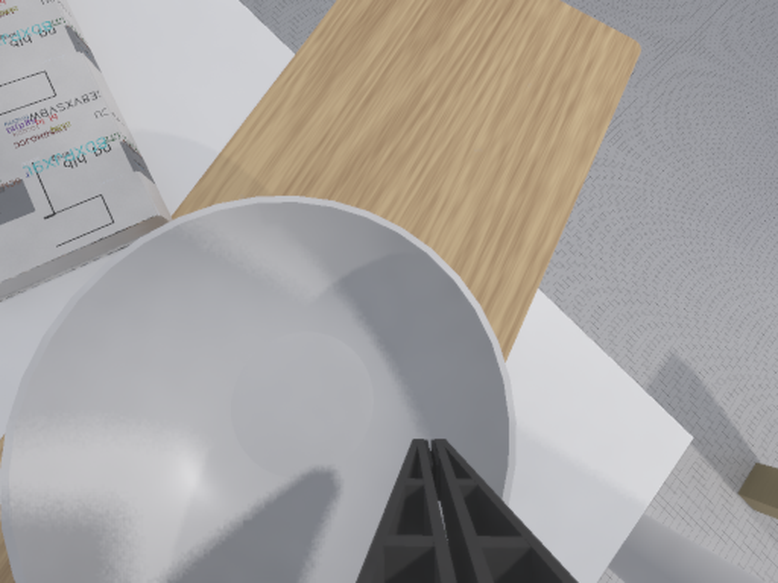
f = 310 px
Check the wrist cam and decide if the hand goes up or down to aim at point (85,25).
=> I'd say up.
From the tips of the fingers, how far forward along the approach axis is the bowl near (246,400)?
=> The bowl: 5.5 cm.
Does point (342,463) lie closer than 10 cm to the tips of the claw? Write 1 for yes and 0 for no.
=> 1
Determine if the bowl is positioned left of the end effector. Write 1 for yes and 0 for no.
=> 1
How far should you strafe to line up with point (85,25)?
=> Just about 22.2 cm to the left.
